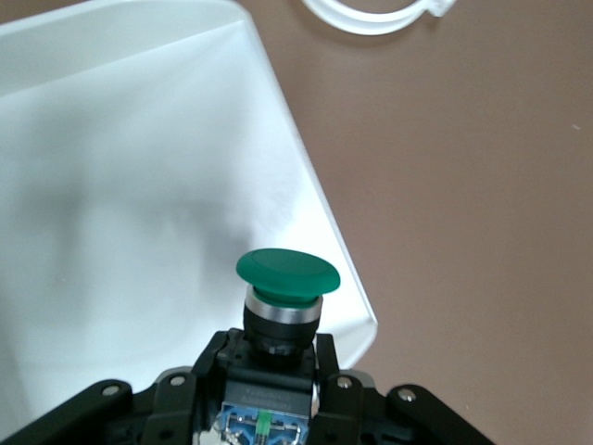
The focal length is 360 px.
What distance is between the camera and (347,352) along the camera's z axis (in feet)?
1.075

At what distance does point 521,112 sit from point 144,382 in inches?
17.33

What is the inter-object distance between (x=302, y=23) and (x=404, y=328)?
31.4cm

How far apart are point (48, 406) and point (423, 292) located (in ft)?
1.075

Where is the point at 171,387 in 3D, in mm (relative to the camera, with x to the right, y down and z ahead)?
(-40, 52, 113)

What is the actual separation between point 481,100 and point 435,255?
169 mm

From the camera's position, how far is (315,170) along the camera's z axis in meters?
0.344

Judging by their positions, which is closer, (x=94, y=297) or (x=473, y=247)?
(x=94, y=297)

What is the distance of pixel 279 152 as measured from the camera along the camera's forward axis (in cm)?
28.6

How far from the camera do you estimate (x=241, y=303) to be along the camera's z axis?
0.925 ft

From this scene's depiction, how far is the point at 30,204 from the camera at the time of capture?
248mm

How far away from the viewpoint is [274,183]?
0.285 meters

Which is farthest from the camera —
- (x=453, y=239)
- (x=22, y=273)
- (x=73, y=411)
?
(x=453, y=239)

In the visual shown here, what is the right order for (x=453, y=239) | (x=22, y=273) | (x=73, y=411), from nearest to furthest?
(x=73, y=411) → (x=22, y=273) → (x=453, y=239)

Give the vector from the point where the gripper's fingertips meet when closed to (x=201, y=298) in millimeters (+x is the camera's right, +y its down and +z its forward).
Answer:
(-64, -2, 111)

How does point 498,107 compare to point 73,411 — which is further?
point 498,107

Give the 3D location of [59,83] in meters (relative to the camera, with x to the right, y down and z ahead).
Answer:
(-0.169, -0.099, 0.250)

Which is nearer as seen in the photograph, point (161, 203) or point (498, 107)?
point (161, 203)

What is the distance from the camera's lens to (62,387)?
0.837 feet

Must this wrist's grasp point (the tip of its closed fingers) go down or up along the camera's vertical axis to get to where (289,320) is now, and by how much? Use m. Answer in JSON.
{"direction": "up", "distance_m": 0.025}

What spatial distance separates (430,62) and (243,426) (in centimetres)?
36.9

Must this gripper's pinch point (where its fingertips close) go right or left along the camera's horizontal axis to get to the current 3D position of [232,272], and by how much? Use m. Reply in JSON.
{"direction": "left", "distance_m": 0.041}

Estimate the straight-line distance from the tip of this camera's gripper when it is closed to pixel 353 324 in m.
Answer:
0.176

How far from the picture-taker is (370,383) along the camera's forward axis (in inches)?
4.87

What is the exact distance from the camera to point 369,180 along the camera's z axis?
0.352 m

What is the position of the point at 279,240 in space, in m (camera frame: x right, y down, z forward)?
(-0.015, 0.013, 0.286)

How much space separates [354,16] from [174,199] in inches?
9.50
